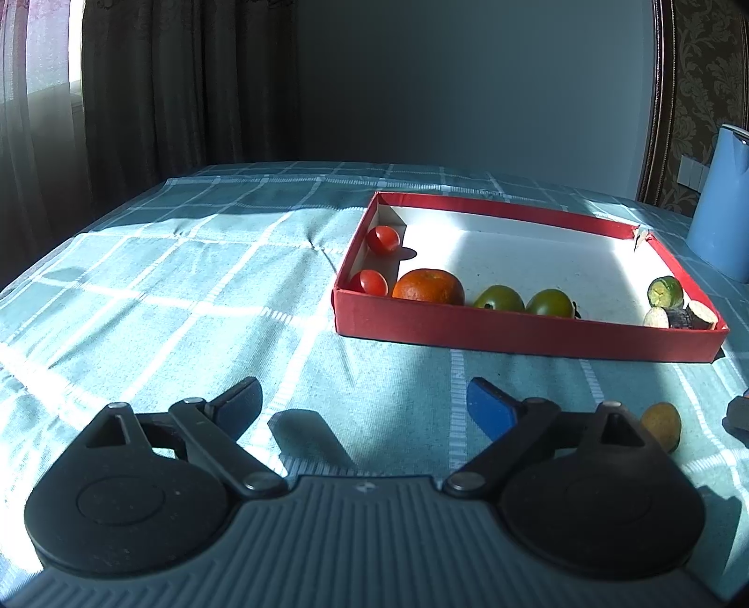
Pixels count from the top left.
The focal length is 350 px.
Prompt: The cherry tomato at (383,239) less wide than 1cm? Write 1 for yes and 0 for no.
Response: 0

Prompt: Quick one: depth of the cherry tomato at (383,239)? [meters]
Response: 0.290

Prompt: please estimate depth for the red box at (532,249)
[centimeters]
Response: 32.0

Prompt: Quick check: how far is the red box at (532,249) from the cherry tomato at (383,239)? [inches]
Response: 6.1

